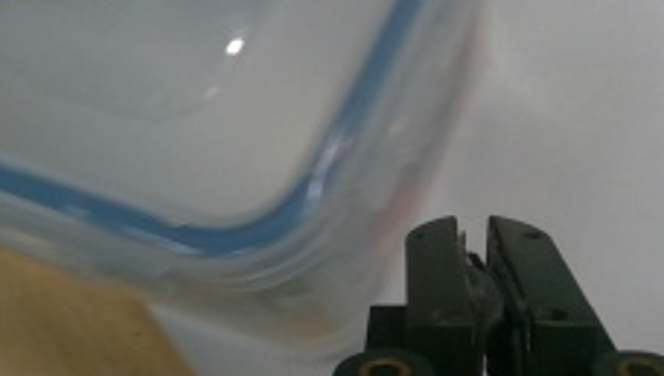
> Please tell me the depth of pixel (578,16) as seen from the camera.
193 mm
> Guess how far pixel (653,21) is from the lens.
185 mm
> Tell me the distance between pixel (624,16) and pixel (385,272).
110 mm
